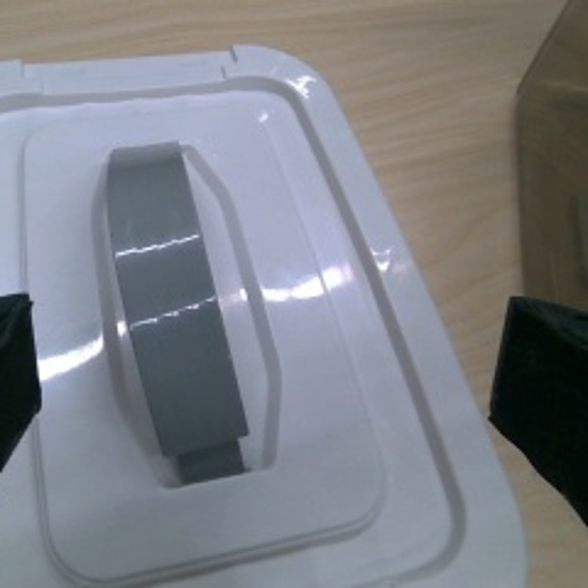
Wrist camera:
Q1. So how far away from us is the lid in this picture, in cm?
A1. 18.6 cm.

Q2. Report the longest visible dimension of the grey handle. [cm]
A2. 9.9 cm.

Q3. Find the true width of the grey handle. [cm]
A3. 2.4 cm.

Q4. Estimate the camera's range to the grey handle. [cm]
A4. 14.1 cm.

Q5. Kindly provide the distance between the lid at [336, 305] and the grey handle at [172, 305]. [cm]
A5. 7.0 cm.

